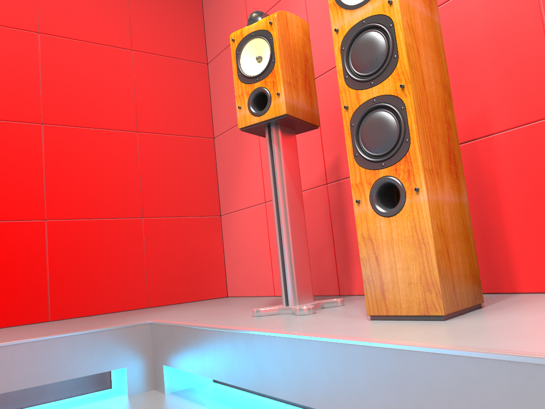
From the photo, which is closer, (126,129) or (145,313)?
(145,313)

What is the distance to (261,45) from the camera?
63.9 inches

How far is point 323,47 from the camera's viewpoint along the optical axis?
215 cm

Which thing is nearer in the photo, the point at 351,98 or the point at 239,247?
the point at 351,98

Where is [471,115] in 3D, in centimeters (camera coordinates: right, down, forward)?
(66, -29, 156)

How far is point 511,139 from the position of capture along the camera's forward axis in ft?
4.76

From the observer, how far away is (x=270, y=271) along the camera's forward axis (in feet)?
8.23

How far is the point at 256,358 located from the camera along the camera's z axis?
1.19 m

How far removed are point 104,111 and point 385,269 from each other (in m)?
2.03

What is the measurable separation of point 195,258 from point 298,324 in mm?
1637

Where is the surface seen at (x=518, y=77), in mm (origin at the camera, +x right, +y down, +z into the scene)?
(747, -386, 1435)

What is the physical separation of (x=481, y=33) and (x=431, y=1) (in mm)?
347

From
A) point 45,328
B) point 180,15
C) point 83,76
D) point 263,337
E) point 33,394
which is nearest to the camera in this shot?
point 263,337

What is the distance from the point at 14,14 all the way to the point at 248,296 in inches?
76.5

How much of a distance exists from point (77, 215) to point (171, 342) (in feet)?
3.77

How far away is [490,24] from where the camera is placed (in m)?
1.50

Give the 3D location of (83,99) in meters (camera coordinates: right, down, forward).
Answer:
(-1.03, -0.57, 2.58)

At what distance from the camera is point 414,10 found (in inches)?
47.1

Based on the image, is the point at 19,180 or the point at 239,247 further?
the point at 239,247

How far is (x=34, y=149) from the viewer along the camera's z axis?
239 centimetres

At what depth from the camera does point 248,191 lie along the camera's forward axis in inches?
106

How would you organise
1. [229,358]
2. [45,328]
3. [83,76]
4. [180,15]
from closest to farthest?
[229,358], [45,328], [83,76], [180,15]

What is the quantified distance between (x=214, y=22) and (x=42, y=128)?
1251mm
